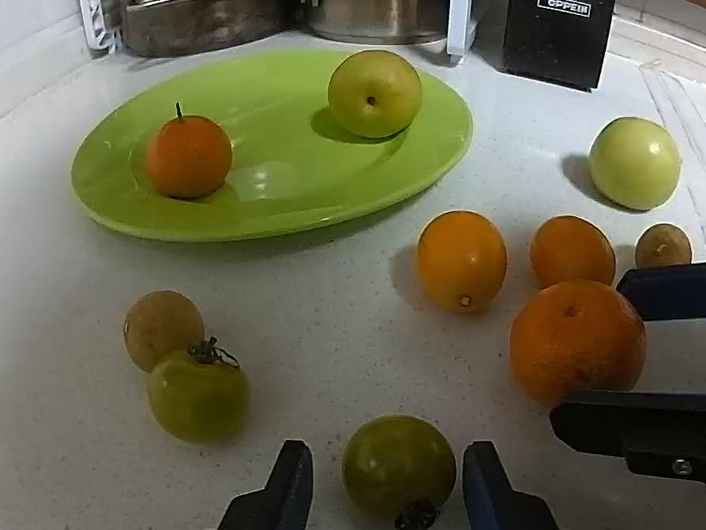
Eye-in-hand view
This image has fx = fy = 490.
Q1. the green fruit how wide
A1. About 2.8 cm.

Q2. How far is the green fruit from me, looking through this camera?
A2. About 11.1 cm.

